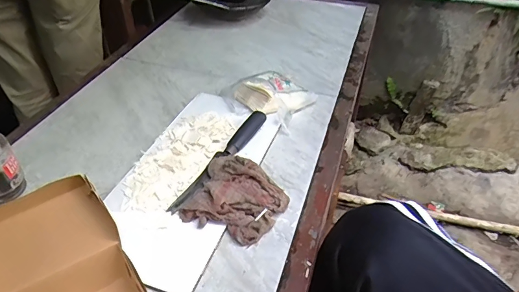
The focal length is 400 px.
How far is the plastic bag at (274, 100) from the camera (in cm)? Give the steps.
Opposite edges: (219, 94), (316, 98)
True size parallel to the image plane ≈ 18.5 cm
Apparent size = √((316 - 219)² + (98 - 94)²) = 97 px
Depth = focal length × true size / apparent size = 400 × 18.5 / 97 = 76.3 cm
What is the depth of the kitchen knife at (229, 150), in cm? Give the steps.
Opposite edges: (264, 113), (172, 213)
True size parallel to the image plane ≈ 21.3 cm
Apparent size = √((264 - 172)² + (213 - 113)²) = 136 px
Depth = focal length × true size / apparent size = 400 × 21.3 / 136 = 62.6 cm
